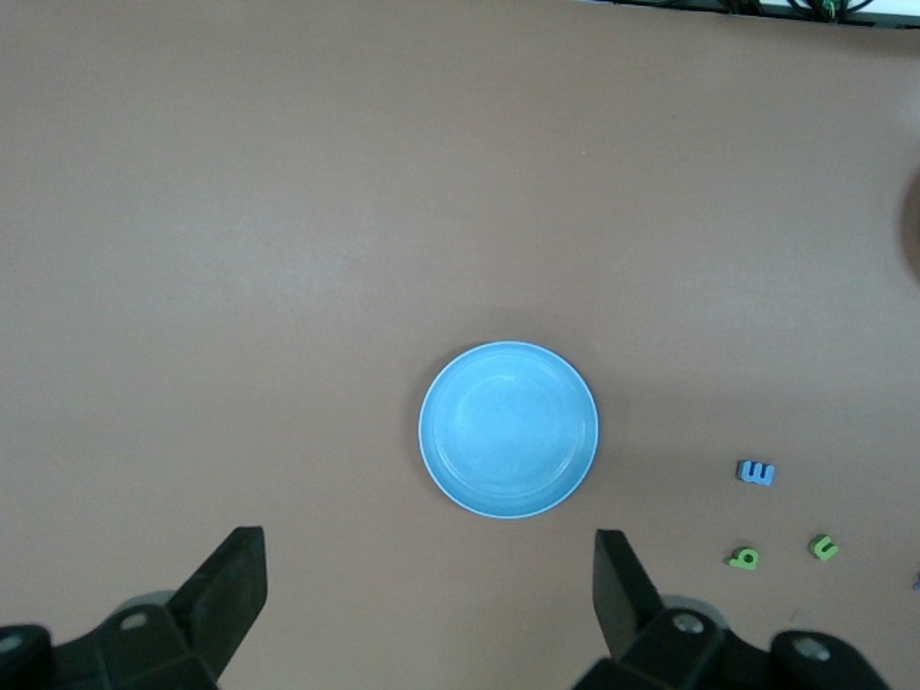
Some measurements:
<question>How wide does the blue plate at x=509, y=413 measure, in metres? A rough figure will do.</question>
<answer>Approx. 0.20 metres</answer>
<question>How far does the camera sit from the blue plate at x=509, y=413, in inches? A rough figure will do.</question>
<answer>Approx. 25 inches</answer>
